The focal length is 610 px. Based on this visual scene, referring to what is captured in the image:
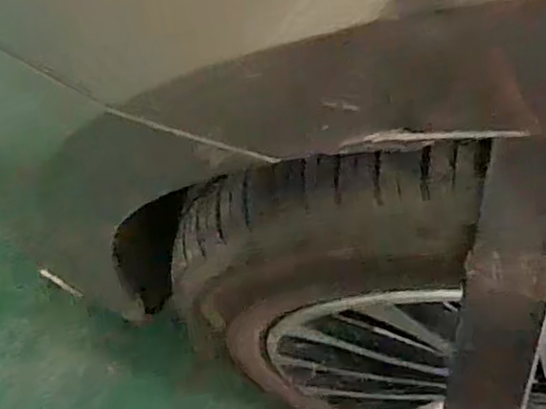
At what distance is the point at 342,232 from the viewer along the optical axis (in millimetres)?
337

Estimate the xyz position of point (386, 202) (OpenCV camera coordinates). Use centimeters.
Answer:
(5.5, 0.0, 31.1)

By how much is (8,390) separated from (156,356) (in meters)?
0.235

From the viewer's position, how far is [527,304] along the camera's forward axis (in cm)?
28.6

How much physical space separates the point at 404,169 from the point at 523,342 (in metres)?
0.100

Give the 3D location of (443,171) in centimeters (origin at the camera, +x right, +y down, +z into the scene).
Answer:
(7.8, -1.4, 29.3)

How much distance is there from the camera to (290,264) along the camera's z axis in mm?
380

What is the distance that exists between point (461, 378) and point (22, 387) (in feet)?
2.438

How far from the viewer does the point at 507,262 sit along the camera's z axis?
0.929 ft

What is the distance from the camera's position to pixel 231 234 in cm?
39.0

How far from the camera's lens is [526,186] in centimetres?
26.6

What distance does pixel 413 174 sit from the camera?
0.300m

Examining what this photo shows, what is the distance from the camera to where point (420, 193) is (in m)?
0.301

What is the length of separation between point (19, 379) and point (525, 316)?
79.5 centimetres

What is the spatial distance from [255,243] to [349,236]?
0.218 feet

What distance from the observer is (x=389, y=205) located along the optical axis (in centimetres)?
31.1

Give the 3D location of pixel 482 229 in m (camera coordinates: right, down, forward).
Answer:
(0.093, 0.012, 0.283)
